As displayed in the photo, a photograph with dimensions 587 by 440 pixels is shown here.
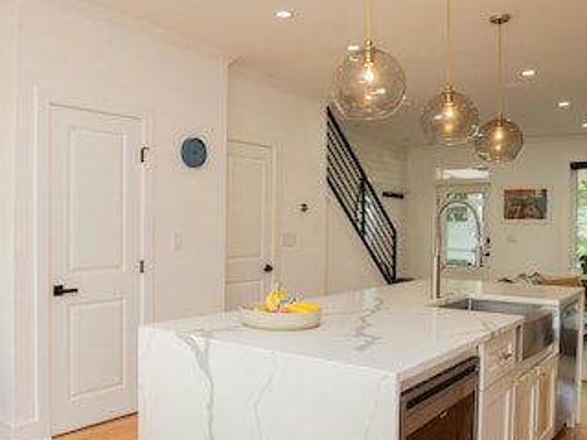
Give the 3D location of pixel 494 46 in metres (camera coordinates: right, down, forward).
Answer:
(1.53, -1.34, 4.80)

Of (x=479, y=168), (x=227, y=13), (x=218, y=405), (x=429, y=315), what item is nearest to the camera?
(x=218, y=405)

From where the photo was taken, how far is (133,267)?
4.00 metres

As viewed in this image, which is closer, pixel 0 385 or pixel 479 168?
pixel 0 385

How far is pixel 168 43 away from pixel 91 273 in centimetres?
178

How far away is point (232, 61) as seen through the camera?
497cm

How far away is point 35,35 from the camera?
3400mm

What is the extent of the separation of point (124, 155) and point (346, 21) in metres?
1.80

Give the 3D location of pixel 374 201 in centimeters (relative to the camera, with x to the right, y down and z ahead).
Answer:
(110, -25, 839)

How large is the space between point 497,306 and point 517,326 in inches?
34.4

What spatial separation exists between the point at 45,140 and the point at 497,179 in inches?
307

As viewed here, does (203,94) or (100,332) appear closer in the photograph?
(100,332)

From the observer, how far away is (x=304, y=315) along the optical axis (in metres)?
2.29

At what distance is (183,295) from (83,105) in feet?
5.16

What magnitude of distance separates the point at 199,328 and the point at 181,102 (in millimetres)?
2526

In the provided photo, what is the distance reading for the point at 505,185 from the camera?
958 cm

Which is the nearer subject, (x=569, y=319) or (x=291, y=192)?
(x=569, y=319)

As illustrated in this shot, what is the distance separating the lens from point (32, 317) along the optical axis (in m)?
3.38

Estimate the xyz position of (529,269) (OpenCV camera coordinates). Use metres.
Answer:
(3.53, 0.77, 9.32)

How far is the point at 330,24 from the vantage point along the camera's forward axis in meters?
4.22

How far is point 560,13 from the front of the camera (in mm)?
4091

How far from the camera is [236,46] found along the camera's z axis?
463 cm

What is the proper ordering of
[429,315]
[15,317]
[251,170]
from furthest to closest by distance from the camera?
[251,170] → [15,317] → [429,315]
